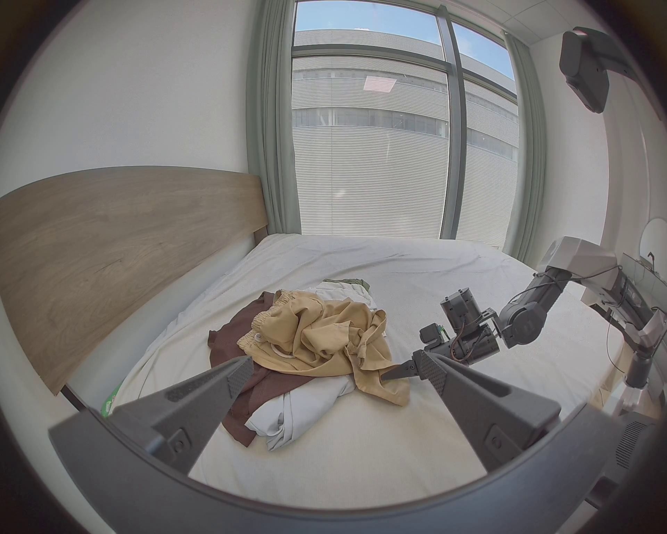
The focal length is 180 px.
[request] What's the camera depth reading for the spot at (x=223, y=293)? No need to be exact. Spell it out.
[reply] Sixty centimetres
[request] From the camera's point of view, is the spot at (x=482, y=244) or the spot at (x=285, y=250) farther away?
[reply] The spot at (x=482, y=244)
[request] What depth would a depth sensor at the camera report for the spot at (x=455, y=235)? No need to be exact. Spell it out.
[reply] One hundred forty-three centimetres
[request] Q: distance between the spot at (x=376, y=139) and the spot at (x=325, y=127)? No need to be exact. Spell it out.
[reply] Forty-two centimetres
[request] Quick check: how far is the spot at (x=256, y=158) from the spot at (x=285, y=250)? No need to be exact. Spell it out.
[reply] Seventy-seven centimetres
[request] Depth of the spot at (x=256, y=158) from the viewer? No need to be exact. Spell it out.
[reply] One hundred fifteen centimetres
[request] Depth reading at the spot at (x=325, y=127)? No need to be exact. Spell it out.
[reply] One hundred twenty-two centimetres
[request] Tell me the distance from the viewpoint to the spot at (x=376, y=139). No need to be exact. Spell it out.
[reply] One hundred twenty-five centimetres
